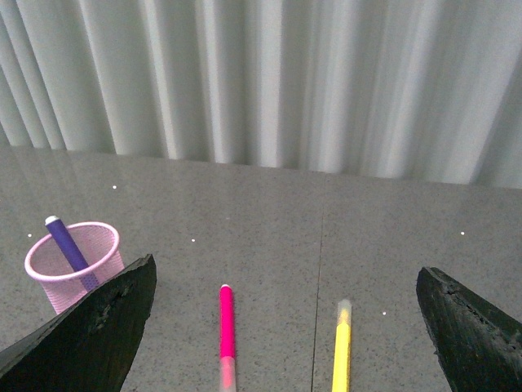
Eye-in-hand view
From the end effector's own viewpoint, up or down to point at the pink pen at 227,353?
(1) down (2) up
(1)
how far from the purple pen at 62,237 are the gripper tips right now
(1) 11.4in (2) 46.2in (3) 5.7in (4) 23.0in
(1)
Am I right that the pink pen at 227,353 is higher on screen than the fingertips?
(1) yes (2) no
(2)
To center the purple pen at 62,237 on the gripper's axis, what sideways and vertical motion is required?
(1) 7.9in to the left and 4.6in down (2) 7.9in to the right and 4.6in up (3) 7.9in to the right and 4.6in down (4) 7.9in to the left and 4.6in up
(1)
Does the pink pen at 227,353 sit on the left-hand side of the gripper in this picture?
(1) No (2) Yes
(2)
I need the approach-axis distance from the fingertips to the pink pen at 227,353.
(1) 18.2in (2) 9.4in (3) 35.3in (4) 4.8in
(4)
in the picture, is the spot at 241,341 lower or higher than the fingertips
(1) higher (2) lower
(2)
